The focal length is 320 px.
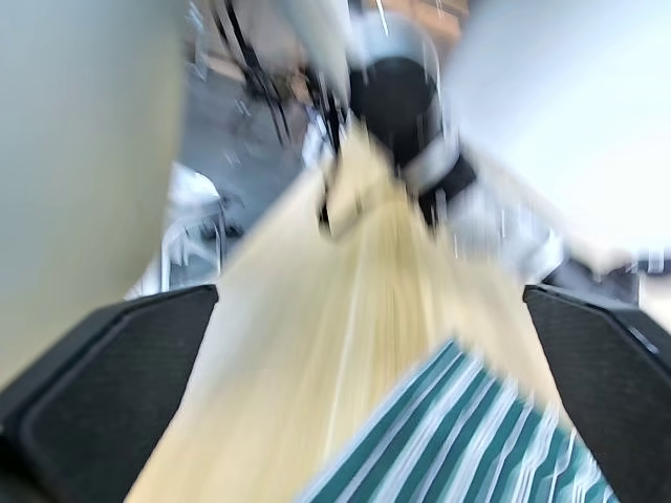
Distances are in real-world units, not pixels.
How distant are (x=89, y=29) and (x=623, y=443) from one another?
24.1 cm

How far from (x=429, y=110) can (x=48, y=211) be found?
0.246 metres

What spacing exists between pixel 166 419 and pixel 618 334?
100 millimetres

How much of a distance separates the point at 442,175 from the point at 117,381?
0.273 meters

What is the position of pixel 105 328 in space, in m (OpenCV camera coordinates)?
(-0.047, 0.012, 0.063)

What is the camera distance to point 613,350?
6.3 centimetres

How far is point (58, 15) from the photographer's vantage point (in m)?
0.129

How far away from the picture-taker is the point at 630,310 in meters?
0.065

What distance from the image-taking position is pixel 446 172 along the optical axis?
0.913 ft

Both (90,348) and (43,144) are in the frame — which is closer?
(90,348)

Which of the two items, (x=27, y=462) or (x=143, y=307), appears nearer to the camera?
(x=27, y=462)

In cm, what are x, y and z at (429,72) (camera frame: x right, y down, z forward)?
(6.3, -14.5, 23.4)

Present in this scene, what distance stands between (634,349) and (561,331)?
2.3 cm

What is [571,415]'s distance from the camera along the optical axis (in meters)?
0.082

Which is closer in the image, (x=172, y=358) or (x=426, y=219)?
(x=172, y=358)

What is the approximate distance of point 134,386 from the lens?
0.222 ft

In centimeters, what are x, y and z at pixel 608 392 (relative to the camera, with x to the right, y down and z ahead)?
(5.4, 2.5, 6.4)

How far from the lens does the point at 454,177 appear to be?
28.1 cm

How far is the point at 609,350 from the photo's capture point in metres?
0.064

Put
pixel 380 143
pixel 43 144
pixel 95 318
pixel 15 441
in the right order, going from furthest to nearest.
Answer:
pixel 380 143, pixel 43 144, pixel 95 318, pixel 15 441

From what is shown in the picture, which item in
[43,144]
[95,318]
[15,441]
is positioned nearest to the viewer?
[15,441]

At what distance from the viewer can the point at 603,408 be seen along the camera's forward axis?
0.066 meters
